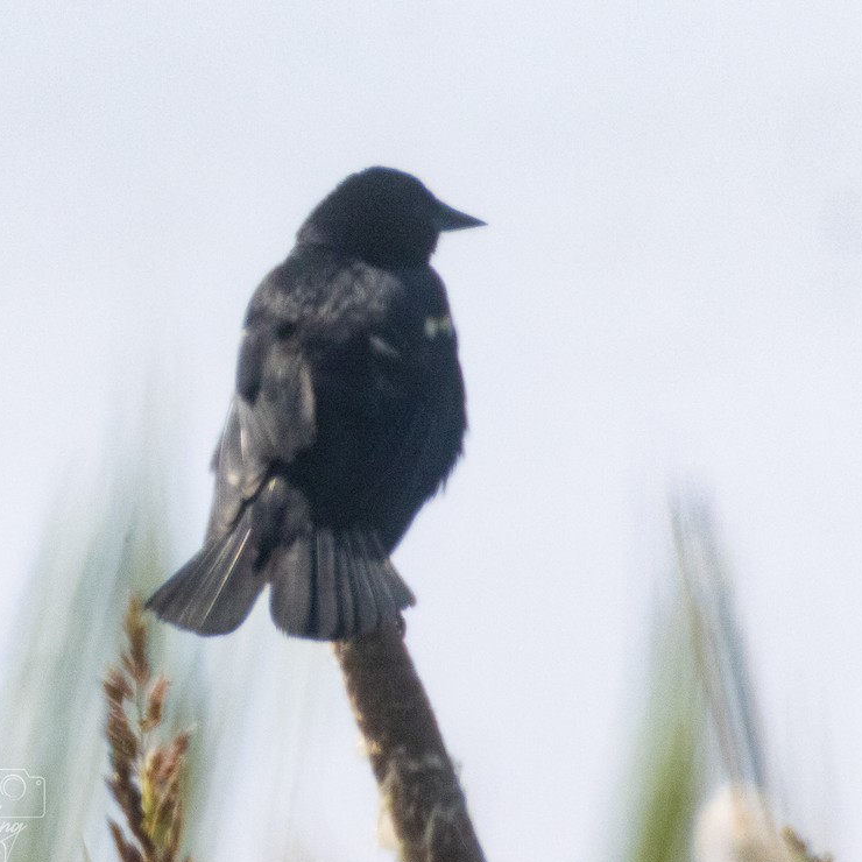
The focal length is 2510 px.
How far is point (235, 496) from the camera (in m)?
0.835
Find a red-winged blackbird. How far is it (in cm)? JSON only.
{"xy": [331, 419], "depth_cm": 85.3}
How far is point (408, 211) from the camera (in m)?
1.048
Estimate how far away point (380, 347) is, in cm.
88.4
